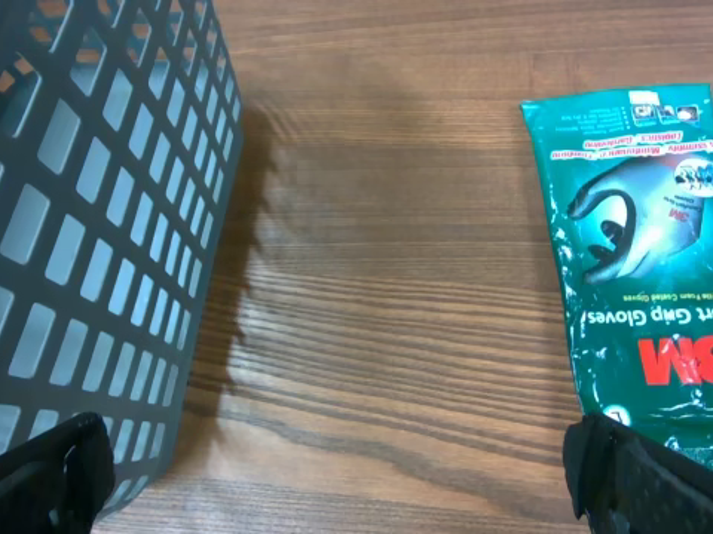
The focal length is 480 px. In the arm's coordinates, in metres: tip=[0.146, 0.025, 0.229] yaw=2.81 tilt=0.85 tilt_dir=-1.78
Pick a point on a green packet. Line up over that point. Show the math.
Green packet: at (689, 368)
Where the gripper would land: (393, 455)
Error right in the image ≈ 0.187 m
Error up in the image ≈ 0.052 m
Image right, in the arm's axes = (cos(yaw), sin(yaw)) = (cos(2.81), sin(2.81)) = (-0.946, 0.326)
Image up, in the arm's axes = (-sin(yaw), cos(yaw)) = (-0.326, -0.946)
Move = error right × image right + error up × image up = 0.187 × (-0.946, 0.326) + 0.052 × (-0.326, -0.946) = (-0.194, 0.012) m
Goal = tip + move = (0.146, 0.025) + (-0.194, 0.012) = (-0.048, 0.037) m
Length of the move = √((-0.194)² + 0.012²) = 0.194 m
Already lined up (within 0.02 m)? 0.194 ≥ 0.02, so no
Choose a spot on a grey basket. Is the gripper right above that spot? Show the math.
Grey basket: at (55, 140)
Where the gripper would land: (393, 455)
Error right in the image ≈ -0.114 m
Error up in the image ≈ 0.106 m
Image right, in the arm's axes = (cos(yaw), sin(yaw)) = (cos(2.81), sin(2.81)) = (-0.946, 0.326)
Image up, in the arm's axes = (-sin(yaw), cos(yaw)) = (-0.326, -0.946)
Move = error right × image right + error up × image up = -0.114 × (-0.946, 0.326) + 0.106 × (-0.326, -0.946) = (0.073, -0.137) m
Goal = tip + move = (0.146, 0.025) + (0.073, -0.137) = (0.219, -0.112) m
Length of the move = √(0.073² + (-0.137)²) = 0.155 m
Lined up (within 0.02 m)? 0.155 ≥ 0.02, so no
